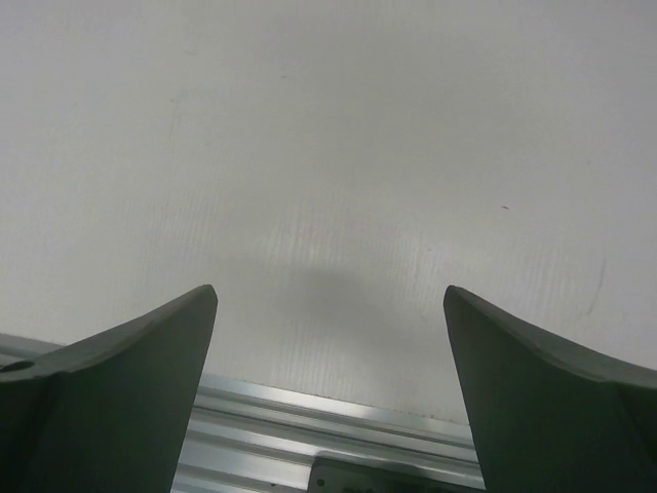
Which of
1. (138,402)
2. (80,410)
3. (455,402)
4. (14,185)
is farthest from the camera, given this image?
(14,185)

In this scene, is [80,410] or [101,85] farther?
[101,85]

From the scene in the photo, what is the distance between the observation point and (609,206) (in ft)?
1.06

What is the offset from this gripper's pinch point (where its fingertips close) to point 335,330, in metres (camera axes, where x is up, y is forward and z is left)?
(-0.047, 0.184, -0.006)

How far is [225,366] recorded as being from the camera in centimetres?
33.8

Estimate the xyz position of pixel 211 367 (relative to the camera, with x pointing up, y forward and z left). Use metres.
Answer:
(-0.098, 0.339, 0.100)

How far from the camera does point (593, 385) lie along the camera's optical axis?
0.07 m

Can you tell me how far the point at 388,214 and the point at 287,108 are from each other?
123 mm

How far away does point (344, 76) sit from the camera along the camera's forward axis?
0.34m

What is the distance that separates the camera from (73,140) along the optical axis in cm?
34.8

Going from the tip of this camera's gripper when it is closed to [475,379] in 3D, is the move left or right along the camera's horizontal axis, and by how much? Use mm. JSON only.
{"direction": "right", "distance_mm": 44}

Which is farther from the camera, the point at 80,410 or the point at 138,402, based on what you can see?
the point at 138,402

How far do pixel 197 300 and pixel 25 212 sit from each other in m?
0.32

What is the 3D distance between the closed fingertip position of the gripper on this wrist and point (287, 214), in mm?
196

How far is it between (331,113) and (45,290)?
292 millimetres

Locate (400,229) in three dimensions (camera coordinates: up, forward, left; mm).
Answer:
(19, 331, -59)

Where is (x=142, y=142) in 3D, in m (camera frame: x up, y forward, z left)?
(0.095, 0.344, 0.162)

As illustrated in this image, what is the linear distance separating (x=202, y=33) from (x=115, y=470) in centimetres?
35.6

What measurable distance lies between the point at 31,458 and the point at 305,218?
281 millimetres

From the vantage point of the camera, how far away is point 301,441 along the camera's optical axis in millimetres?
336

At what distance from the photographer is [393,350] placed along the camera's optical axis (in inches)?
13.01

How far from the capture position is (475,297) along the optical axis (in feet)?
0.43

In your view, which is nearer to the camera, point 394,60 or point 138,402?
point 138,402

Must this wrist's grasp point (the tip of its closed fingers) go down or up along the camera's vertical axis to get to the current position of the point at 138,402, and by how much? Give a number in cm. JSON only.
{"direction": "down", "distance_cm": 1.7}

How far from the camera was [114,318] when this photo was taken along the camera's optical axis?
1.127 ft

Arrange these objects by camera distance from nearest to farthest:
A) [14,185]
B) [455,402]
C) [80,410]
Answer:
[80,410], [455,402], [14,185]

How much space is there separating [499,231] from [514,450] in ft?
0.85
